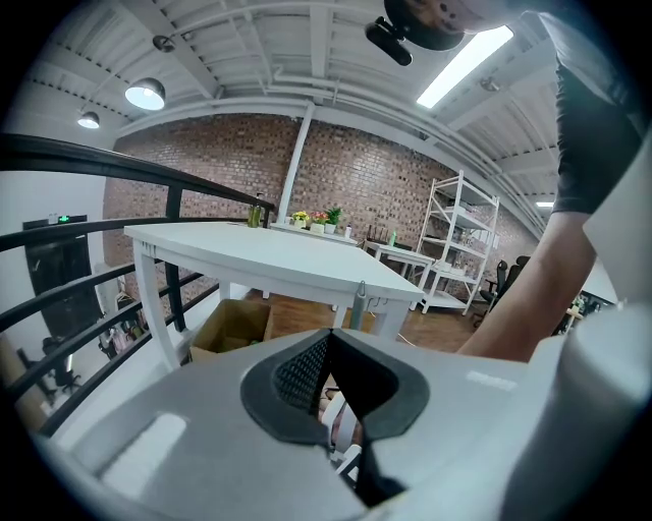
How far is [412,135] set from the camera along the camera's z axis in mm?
1772

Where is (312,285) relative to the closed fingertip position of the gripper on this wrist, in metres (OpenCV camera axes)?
(-0.035, -0.002, 0.156)

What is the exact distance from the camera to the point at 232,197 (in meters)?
0.951

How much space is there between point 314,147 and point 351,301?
215.5cm

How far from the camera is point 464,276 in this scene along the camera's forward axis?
176.5 centimetres

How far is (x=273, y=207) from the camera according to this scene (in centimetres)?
187.1

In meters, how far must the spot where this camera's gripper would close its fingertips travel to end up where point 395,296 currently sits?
0.196

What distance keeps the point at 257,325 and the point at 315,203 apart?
5.226 feet

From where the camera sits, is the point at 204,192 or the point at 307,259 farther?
the point at 204,192

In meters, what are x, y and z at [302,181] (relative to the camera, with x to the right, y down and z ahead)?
(-0.333, -0.979, 1.869)

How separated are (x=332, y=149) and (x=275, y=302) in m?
1.999

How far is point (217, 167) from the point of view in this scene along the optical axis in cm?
171.0

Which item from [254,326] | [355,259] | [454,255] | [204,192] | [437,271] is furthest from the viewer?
[454,255]

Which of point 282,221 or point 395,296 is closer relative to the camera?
point 395,296

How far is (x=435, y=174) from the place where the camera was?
192.9cm

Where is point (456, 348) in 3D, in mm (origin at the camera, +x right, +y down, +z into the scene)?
(1244, 889, 1082)

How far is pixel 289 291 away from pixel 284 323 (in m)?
1.010

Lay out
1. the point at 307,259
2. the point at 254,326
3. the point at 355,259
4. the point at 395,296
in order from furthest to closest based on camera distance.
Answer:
the point at 254,326 > the point at 355,259 > the point at 307,259 > the point at 395,296

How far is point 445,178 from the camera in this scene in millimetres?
1946

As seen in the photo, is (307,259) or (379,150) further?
(379,150)

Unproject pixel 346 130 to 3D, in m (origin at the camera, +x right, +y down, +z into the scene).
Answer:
(0.263, -1.726, 1.744)

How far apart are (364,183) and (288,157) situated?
1062mm

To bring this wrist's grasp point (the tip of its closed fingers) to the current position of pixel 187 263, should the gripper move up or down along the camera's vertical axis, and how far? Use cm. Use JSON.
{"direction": "up", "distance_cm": 4.0}

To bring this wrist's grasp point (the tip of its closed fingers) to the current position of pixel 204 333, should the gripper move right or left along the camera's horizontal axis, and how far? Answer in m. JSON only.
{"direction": "left", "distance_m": 0.571}

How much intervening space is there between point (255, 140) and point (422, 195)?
2.511 metres

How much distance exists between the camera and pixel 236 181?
1786 millimetres

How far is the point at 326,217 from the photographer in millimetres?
1255
